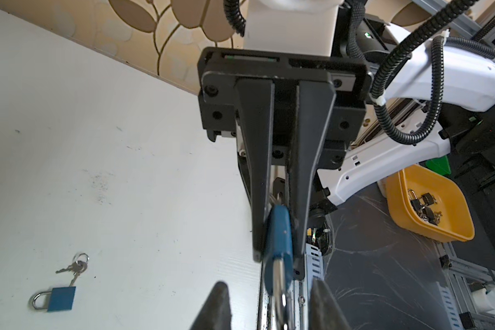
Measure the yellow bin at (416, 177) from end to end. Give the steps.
Real span ≈ 25.3 cm
Opposite edges: (385, 186), (472, 220)
Span in the image = √((472 − 385)² + (220 − 186)²) = 93 px
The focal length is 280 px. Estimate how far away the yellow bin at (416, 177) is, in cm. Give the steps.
Depth = focal length × real span ÷ span in the image = 280 × 25.3 ÷ 93 = 76.2 cm
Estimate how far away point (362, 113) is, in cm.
16.8
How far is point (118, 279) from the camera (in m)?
0.383
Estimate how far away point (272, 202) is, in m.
0.127
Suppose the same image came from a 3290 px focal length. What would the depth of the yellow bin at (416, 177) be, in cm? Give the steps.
Depth = focal length × real span ÷ span in the image = 3290 × 25.3 ÷ 93 = 895.0 cm
